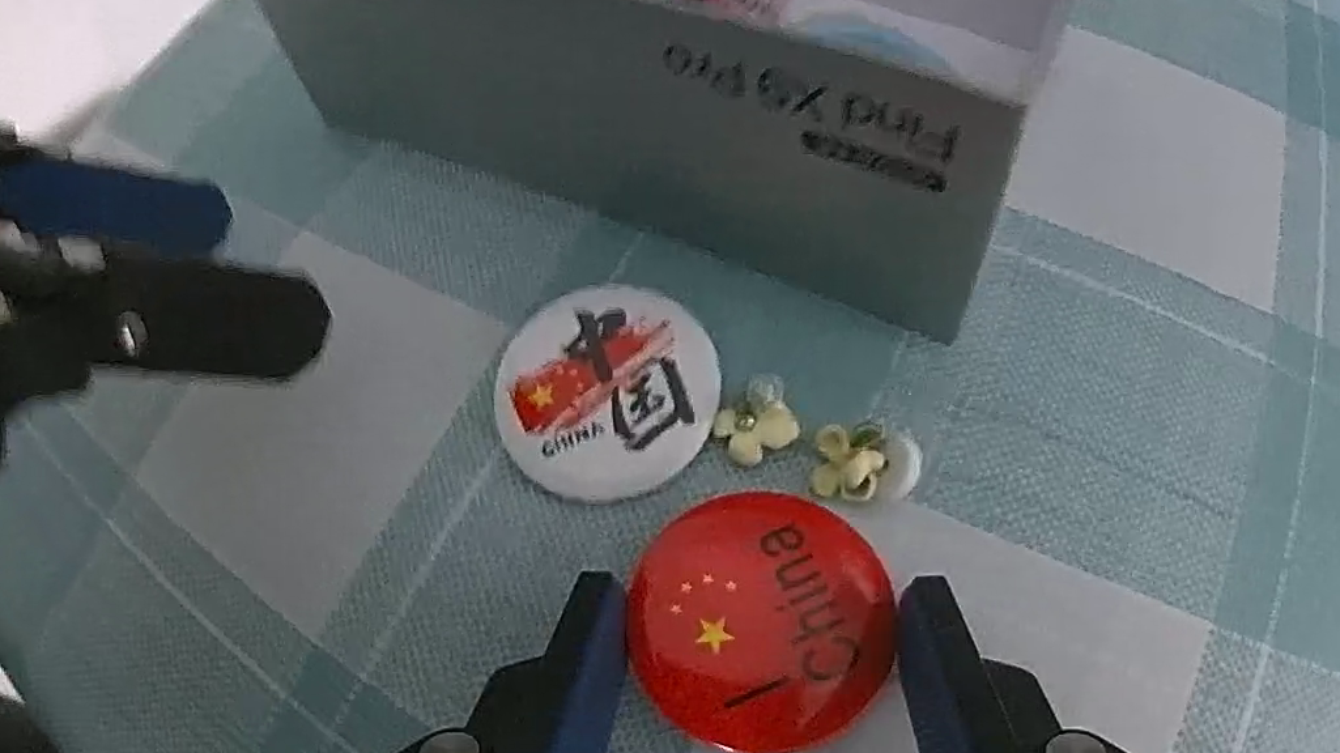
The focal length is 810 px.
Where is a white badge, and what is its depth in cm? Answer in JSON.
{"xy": [611, 386], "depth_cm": 14.3}
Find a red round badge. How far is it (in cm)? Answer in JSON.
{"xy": [762, 611], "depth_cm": 11.7}
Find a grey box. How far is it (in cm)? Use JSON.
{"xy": [850, 174], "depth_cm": 12.3}
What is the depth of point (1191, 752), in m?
0.112
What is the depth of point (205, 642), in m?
0.126
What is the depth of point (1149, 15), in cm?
20.0
